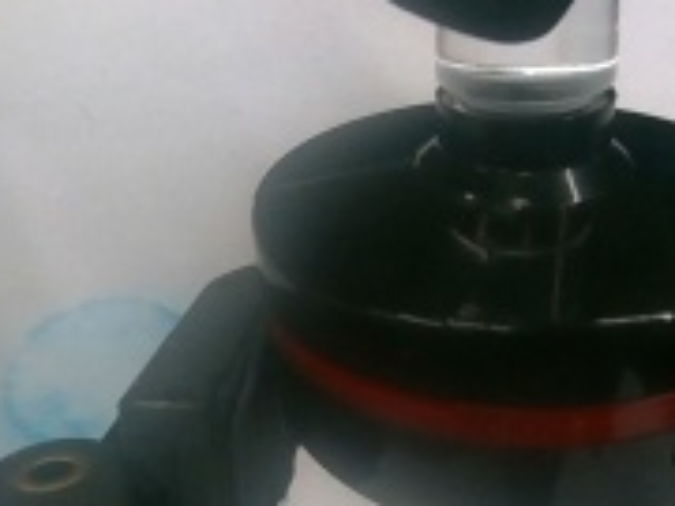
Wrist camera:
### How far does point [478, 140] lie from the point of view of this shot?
7.9 cm

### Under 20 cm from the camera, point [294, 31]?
no

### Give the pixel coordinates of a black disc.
[530, 316]

